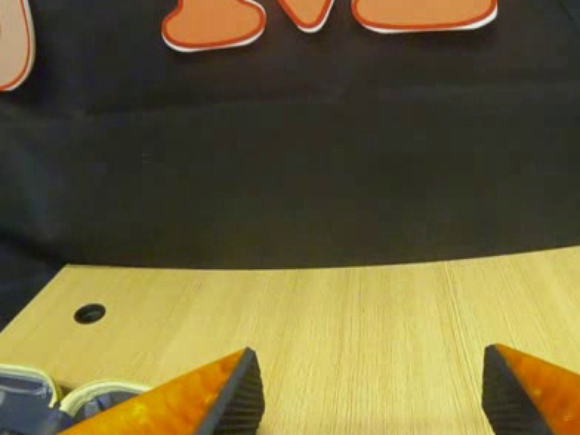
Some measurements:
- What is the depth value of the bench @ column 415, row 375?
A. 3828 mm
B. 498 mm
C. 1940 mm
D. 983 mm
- B. 498 mm
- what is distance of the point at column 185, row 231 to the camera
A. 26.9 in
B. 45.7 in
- A. 26.9 in
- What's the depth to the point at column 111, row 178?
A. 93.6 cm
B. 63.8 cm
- B. 63.8 cm
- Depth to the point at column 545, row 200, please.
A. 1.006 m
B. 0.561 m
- B. 0.561 m
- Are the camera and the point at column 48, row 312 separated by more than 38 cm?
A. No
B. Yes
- B. Yes
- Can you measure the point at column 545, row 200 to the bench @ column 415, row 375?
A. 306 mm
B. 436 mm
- A. 306 mm
